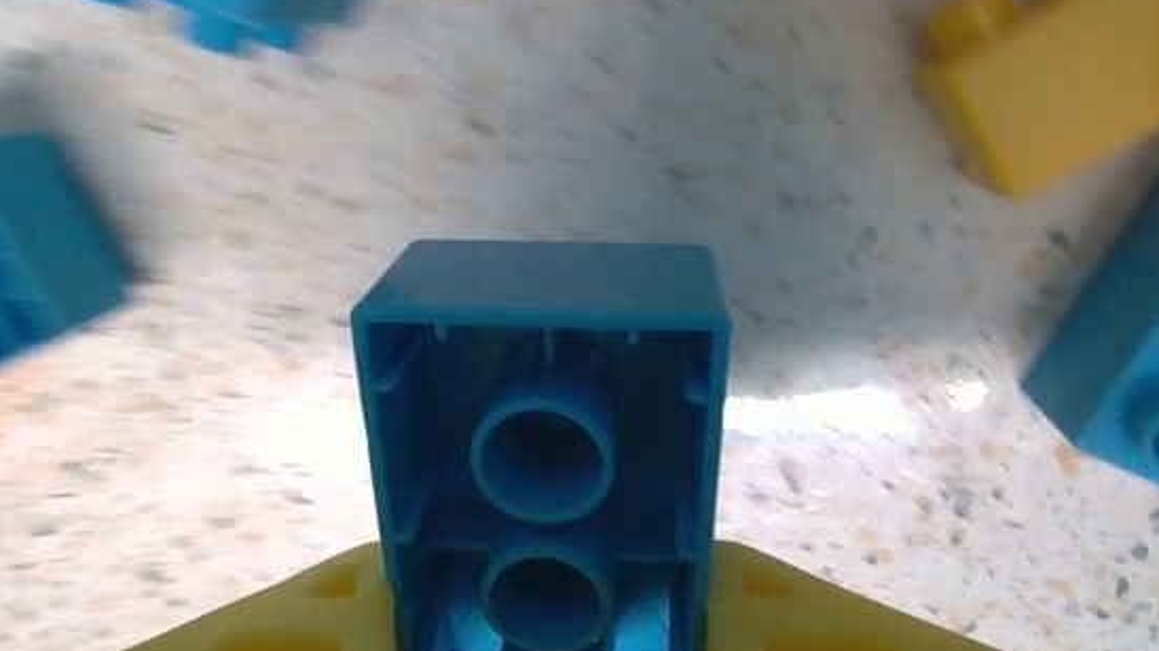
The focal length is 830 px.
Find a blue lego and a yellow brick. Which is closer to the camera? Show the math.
Blue lego: at (546, 381), depth ≈ 7.7 cm
Yellow brick: at (1058, 85), depth ≈ 9.7 cm
Comparison: 7.7 < 9.7
Closer: blue lego
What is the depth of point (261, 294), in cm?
14.0
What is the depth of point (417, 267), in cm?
8.2
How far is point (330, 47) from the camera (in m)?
0.126
